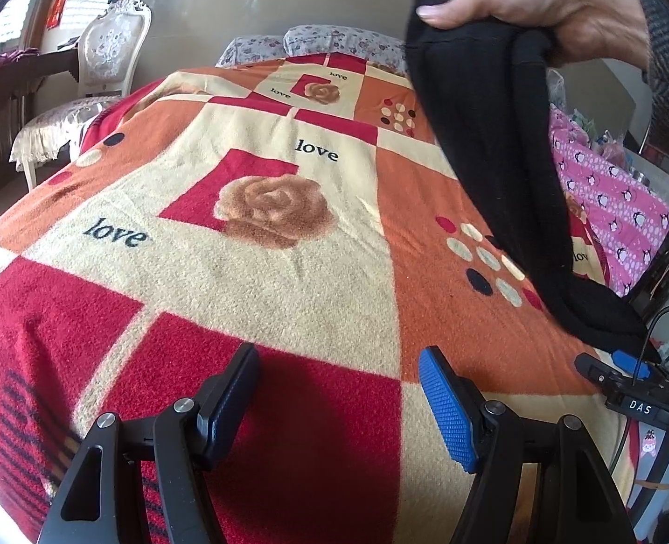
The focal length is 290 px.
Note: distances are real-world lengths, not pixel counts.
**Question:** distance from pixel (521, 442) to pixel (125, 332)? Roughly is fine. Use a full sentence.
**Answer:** In the real scene, pixel (521, 442) and pixel (125, 332) are separated by 0.16 metres, point to point.

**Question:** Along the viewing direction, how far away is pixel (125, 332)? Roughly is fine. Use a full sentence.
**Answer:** Pixel (125, 332) is at a depth of 0.11 metres.

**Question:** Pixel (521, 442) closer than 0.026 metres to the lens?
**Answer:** No.

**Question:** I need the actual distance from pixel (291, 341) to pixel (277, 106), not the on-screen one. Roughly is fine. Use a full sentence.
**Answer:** Between pixel (291, 341) and pixel (277, 106), the distance is 0.37 metres.

